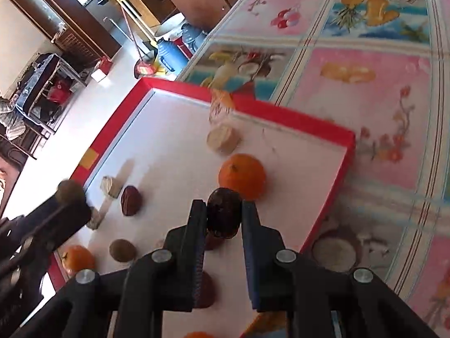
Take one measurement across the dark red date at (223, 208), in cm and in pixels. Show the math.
Real size ≈ 2.6 cm
Edge pixels: (223, 239), (224, 187)
Size in pixels = √((224 - 223)² + (239 - 187)²) = 52 px
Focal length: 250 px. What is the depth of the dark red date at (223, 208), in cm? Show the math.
Distance from the camera = focal length × real size / size in pixels = 250 × 2.6 / 52 = 12.5 cm
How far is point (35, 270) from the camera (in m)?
0.089
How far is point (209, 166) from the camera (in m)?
0.214
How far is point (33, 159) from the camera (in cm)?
295.7
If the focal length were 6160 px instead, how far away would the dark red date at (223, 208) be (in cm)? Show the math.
Distance from the camera = focal length × real size / size in pixels = 6160 × 2.6 / 52 = 308.0 cm
